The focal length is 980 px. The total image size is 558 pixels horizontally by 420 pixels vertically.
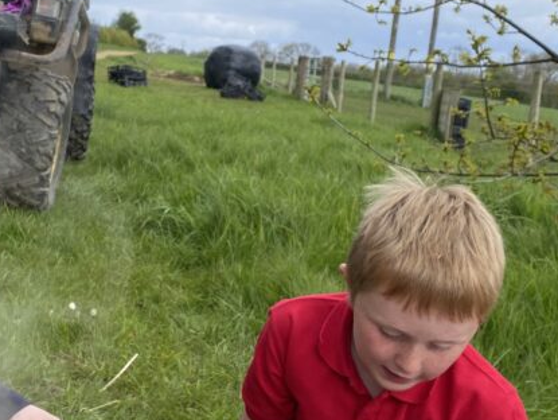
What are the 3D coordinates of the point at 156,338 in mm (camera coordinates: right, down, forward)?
(-489, 512, 3858)

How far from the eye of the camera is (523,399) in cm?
346

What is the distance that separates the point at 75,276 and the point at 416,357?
8.37 feet

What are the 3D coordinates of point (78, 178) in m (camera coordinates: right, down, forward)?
(-1.42, -0.22, 6.81)

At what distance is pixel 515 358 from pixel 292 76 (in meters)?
21.7

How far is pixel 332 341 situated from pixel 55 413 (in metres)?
1.16

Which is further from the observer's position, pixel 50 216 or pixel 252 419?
pixel 50 216

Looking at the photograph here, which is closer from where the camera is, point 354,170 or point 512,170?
point 512,170

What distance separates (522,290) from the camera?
409 cm

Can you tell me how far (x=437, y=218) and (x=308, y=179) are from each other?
3786 millimetres

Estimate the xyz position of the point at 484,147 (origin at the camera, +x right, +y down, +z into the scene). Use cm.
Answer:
(182, -56, 902)

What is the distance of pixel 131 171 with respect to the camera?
6919 millimetres

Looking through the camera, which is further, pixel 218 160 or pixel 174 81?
pixel 174 81

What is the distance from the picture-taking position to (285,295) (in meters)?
4.22

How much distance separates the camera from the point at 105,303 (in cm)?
411

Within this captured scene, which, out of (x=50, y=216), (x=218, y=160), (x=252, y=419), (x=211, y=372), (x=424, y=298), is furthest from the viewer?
(x=218, y=160)

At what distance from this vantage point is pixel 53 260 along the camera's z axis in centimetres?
454

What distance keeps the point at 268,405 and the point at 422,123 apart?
47.0ft

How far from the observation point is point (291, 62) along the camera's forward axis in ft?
97.9

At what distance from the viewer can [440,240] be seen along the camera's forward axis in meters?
2.18

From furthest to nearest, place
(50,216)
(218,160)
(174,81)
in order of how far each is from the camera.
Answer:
(174,81), (218,160), (50,216)

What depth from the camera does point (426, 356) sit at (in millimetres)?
2143

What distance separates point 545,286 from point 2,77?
3125 mm
